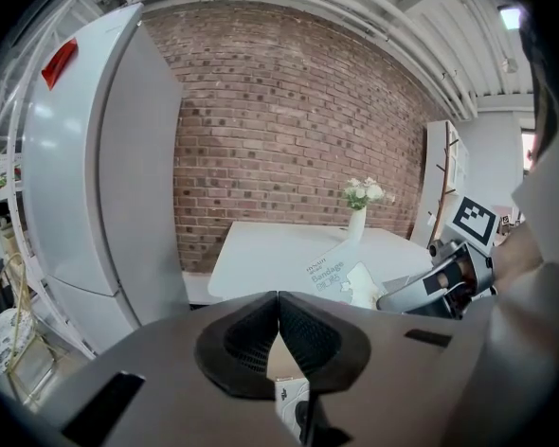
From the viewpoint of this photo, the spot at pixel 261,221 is 83.2cm away.
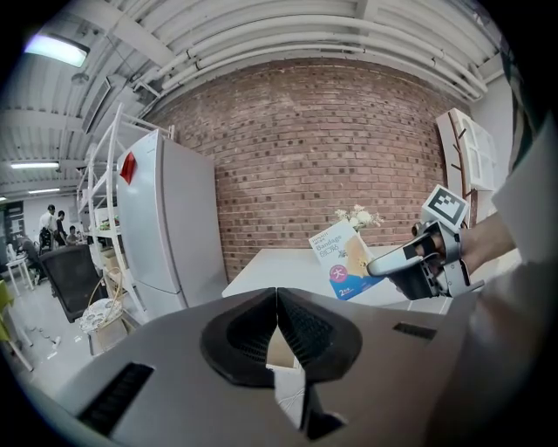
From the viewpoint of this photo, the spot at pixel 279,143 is 89.6cm away.
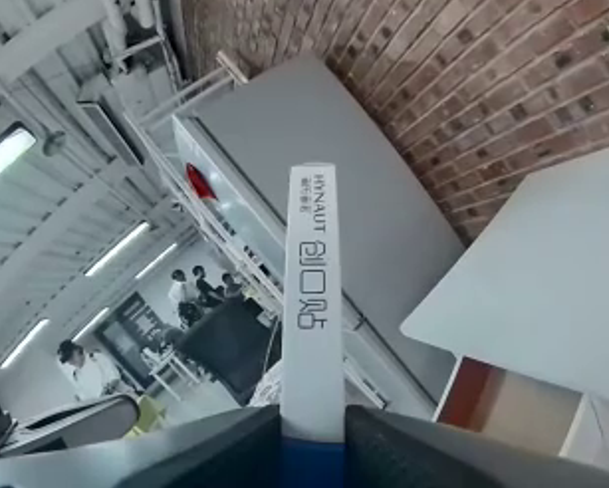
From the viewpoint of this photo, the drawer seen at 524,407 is 45.6cm away.
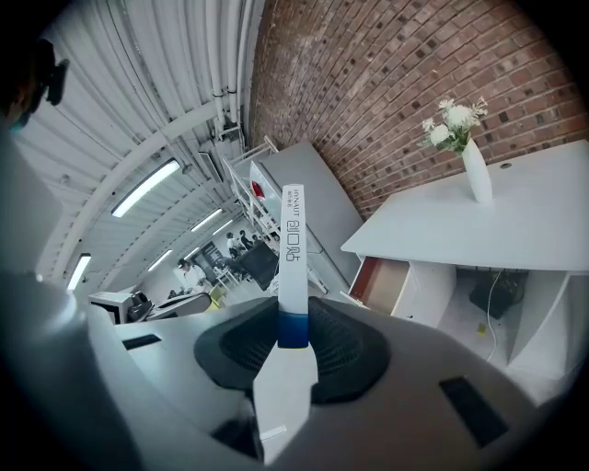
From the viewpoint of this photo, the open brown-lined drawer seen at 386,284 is 61.2cm away.
